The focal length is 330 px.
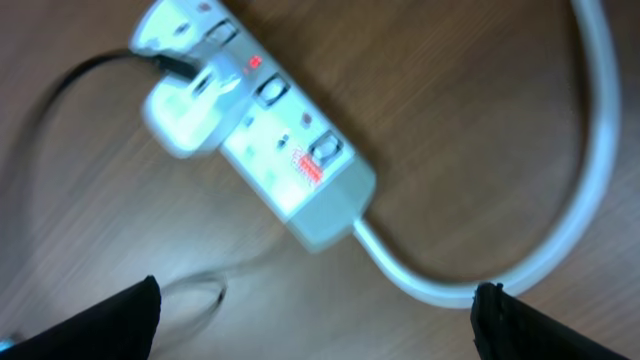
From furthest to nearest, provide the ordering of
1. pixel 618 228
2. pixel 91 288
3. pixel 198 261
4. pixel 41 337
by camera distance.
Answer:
pixel 91 288 → pixel 198 261 → pixel 618 228 → pixel 41 337

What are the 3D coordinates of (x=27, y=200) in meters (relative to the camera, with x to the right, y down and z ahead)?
(-0.282, 0.021, 0.314)

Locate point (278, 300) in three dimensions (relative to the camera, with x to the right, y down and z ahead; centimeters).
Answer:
(-3.1, 9.8, 26.3)

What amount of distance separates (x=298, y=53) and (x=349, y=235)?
0.140m

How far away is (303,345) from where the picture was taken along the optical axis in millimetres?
262

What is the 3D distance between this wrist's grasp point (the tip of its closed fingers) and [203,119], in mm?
146

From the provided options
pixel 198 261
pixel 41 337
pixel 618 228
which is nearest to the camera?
pixel 41 337

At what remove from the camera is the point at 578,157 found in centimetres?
20.4

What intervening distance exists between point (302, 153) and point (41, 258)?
0.296 meters

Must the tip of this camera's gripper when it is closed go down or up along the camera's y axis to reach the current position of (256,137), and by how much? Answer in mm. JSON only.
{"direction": "up", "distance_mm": 64}

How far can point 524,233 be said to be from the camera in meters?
0.216

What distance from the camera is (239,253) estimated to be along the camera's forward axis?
0.266m

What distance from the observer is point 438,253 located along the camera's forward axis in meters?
0.230

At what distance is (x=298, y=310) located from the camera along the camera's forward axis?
10.21 inches

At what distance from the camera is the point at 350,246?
0.801ft

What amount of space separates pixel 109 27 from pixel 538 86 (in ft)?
1.088

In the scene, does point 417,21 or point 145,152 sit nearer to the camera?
point 417,21

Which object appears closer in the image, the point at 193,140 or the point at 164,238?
the point at 193,140

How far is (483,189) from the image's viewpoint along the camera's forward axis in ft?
0.718

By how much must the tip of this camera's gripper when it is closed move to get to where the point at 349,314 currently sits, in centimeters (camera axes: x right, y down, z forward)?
(2.5, 7.0, 15.5)

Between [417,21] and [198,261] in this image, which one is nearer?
[417,21]

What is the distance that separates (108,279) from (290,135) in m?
0.230

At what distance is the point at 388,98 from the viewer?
22.7 cm

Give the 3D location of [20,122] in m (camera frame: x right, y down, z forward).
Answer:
(-0.282, -0.054, 0.305)

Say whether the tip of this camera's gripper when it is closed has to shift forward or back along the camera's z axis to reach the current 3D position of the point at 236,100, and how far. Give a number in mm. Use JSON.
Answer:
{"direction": "forward", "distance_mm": 109}

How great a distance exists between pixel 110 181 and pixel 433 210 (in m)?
0.274

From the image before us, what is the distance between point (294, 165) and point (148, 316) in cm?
14.4
